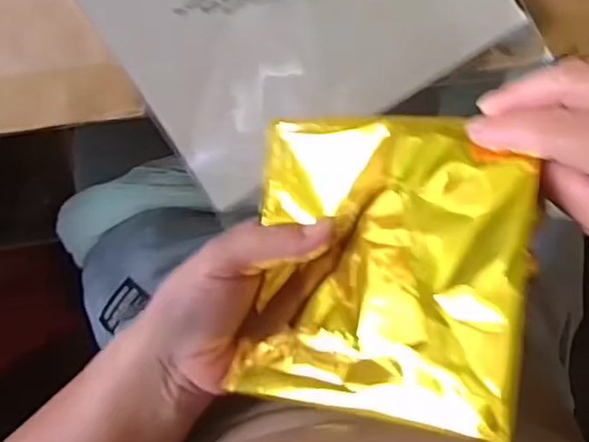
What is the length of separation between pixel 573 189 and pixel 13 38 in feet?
0.937

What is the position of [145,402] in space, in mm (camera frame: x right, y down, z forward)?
(-70, 88, 320)

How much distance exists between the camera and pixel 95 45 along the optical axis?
0.337 metres

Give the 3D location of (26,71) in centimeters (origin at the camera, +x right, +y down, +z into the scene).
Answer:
(-13.3, -7.7, 34.3)

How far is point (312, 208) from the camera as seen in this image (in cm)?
30.5

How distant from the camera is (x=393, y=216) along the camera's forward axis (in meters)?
0.275

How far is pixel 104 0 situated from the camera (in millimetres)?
333

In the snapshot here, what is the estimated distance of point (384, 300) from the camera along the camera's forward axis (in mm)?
263

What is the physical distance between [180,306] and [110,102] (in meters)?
0.118

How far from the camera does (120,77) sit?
33.9cm

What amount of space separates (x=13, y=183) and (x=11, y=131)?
70.2cm

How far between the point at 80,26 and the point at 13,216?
2.428ft

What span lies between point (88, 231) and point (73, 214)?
23 millimetres

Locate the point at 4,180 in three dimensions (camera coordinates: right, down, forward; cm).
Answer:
(-41.4, -6.1, 99.1)

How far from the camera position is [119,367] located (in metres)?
0.318

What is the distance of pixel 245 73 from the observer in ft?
1.088

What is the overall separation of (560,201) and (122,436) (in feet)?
0.761

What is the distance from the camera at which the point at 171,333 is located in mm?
308
